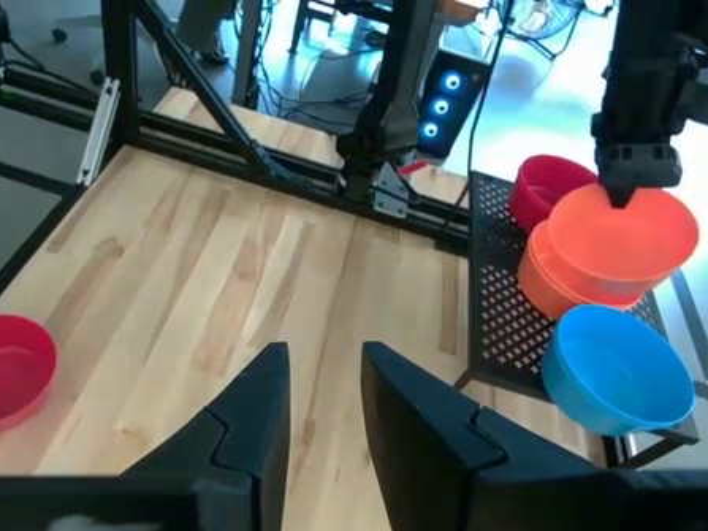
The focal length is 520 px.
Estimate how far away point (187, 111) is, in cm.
86.2
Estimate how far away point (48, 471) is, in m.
0.477
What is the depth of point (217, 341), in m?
0.600
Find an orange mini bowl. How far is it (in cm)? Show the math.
Position in the image: (626, 246)
Edges: (618, 295), (625, 208)
Span in the image = √((625 − 618)² + (295 − 208)²) = 87 px
True span ≈ 8.6 cm
Depth = focal length × true span ÷ span in the image = 520 × 8.6 ÷ 87 = 51.4 cm
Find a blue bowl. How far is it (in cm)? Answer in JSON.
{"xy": [618, 385], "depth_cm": 47.3}
